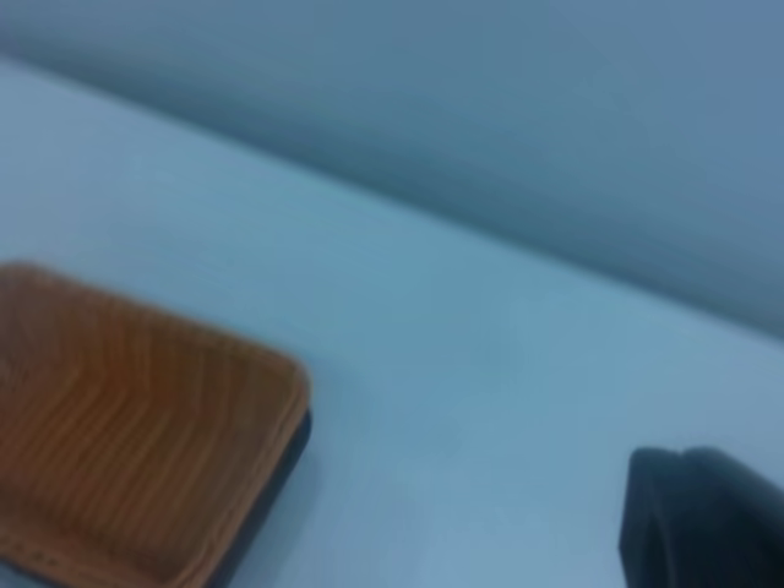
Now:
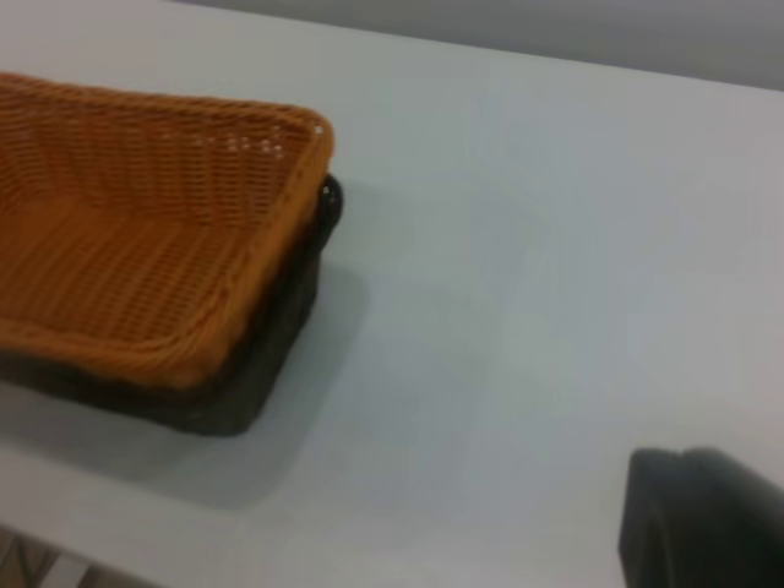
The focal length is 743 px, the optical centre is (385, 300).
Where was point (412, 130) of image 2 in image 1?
[373, 330]
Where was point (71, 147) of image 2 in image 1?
[85, 336]
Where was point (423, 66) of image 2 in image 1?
[391, 265]
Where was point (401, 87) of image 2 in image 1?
[370, 284]
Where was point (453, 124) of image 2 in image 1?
[408, 329]
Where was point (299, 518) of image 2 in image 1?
out of view
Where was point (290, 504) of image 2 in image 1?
out of view
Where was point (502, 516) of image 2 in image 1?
out of view
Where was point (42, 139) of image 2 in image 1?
[61, 325]
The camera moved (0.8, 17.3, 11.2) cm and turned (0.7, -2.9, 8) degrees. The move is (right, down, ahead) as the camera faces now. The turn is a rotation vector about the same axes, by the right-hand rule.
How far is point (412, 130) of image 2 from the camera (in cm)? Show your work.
Match in image 1: (373, 330)
Lens distortion: small
Corrected for the turn = (373, 330) rotated by (-0.7, 2.9, -8) degrees = (415, 338)
Disparity in y = 338 - 130 = 208 px
Pixels from centre = 338 - 300 = 38 px
Depth = (focal length * move down - pixels from centre * move ahead) / disparity = (743 * 17.3 - 38 * 11.2) / 208 = (12853.9 - 425.6) / 208 = 12428.3 / 208 = 59.8 cm
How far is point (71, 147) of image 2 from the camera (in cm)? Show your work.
Match in image 1: (85, 336)
Lens distortion: small
Corrected for the turn = (85, 336) rotated by (-0.7, 2.9, -8) degrees = (136, 382)
Disparity in y = 382 - 147 = 235 px
Pixels from centre = 382 - 300 = 82 px
Depth = (focal length * move down - pixels from centre * move ahead) / disparity = (743 * 17.3 - 82 * 11.2) / 235 = (12853.9 - 918.4) / 235 = 11935.5 / 235 = 50.8 cm
